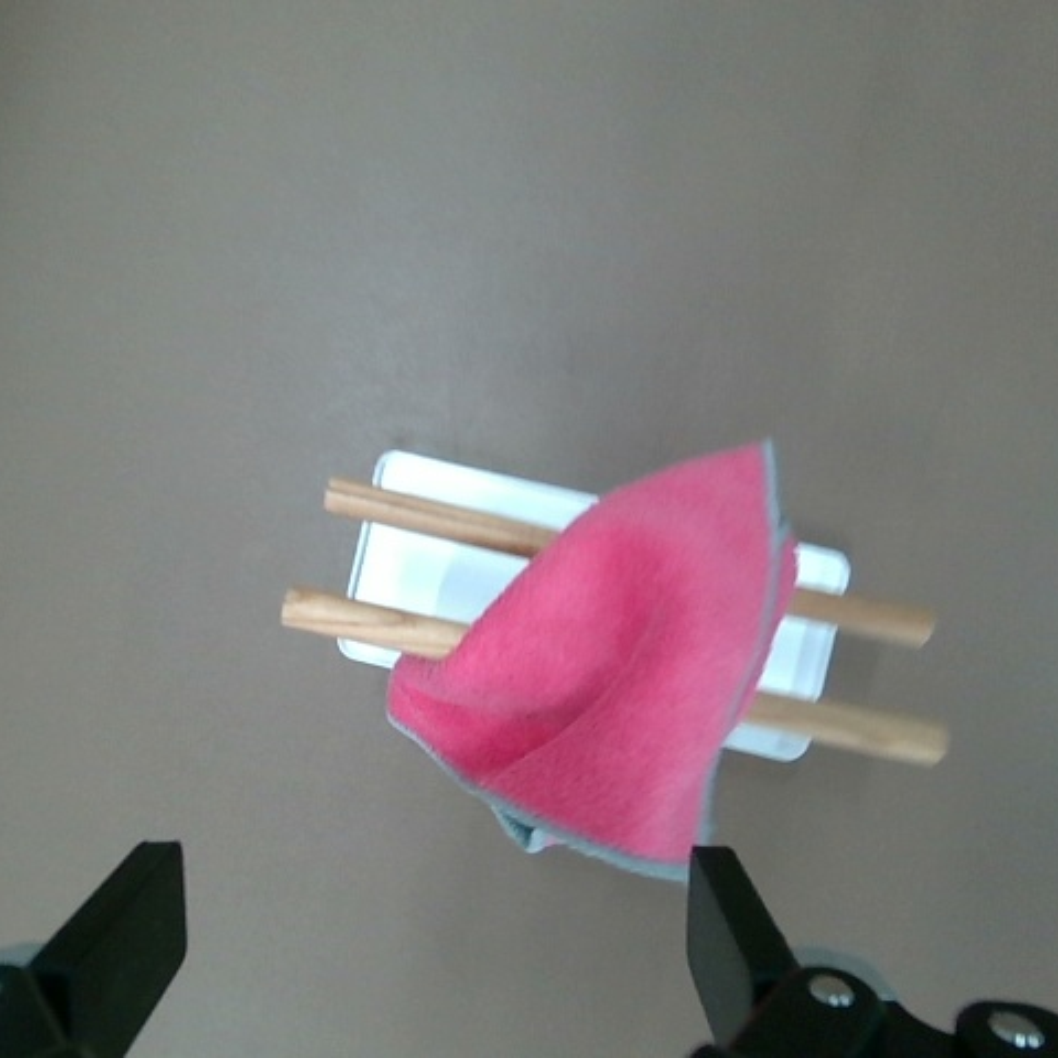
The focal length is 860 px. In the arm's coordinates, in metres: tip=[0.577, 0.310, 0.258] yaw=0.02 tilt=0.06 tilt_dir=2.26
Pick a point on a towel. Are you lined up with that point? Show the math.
Towel: pixel (585, 704)
Spot straight below the gripper: (480, 705)
Error right in the picture: about 0.035 m
Error up in the picture: about 0.002 m
Picture right, in the arm's axes = (cos(yaw), sin(yaw)) = (cos(0.02), sin(0.02)) = (1.000, 0.020)
Picture up, in the arm's axes = (-sin(yaw), cos(yaw)) = (-0.020, 1.000)
Move = error right * picture right + error up * picture up = 0.035 * (1.000, 0.020) + 0.002 * (-0.020, 1.000) = (0.035, 0.003) m
Target = tip + move = (0.577, 0.310) + (0.035, 0.003) = (0.612, 0.313) m
Distance to move = sqrt(0.035^2 + 0.003^2) = 0.035 m
Lined up (within 0.02 m)? 0.035 >= 0.02, so no
